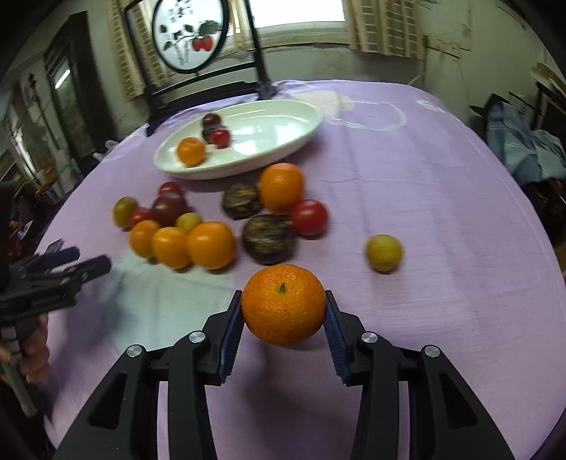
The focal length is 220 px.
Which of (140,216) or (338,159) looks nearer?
(140,216)

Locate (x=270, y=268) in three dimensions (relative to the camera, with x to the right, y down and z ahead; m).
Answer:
(-0.007, 0.014, 0.112)

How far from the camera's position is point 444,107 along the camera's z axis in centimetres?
35.0

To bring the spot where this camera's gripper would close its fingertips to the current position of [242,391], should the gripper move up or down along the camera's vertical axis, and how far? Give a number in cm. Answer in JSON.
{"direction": "down", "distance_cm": 5.6}

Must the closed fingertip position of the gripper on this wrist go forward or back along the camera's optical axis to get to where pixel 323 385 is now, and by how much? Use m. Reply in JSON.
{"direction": "back", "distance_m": 0.023}

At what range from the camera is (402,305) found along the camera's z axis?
128mm

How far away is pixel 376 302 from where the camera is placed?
13.4 cm

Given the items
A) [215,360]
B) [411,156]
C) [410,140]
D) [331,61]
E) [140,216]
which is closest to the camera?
[215,360]

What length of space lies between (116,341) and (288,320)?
164 millimetres

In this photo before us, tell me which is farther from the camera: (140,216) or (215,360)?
(140,216)

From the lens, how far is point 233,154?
10.92 inches

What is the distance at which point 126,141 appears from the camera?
18.55 inches

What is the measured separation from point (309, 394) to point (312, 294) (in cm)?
6.4

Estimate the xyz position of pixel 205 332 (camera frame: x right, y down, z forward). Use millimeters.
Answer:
(-32, 37, 80)

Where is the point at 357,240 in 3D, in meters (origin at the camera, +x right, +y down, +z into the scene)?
(0.059, -0.001, 0.170)

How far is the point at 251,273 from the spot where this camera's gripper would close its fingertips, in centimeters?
4.5

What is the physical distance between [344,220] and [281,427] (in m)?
0.165

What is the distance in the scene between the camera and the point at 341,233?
0.176 meters

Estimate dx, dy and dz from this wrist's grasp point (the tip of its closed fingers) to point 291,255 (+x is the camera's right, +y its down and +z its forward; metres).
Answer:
(0.004, -0.025, 0.041)

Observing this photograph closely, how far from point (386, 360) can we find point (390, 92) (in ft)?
1.812

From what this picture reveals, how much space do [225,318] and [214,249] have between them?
73mm

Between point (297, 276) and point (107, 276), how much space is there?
0.728 ft

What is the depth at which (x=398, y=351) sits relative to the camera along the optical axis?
0.069 meters

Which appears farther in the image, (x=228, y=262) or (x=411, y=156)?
(x=411, y=156)

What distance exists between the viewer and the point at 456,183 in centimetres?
18.8

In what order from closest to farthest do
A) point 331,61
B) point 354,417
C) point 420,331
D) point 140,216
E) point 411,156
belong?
point 354,417
point 420,331
point 140,216
point 411,156
point 331,61

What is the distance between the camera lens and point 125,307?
0.512 ft
